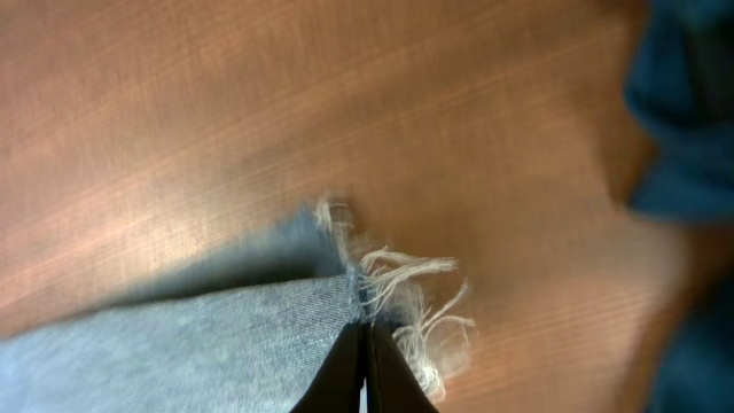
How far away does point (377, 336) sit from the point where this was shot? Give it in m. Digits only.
0.082

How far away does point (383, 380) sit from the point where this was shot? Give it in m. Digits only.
0.063

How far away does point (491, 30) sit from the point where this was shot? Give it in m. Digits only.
0.168

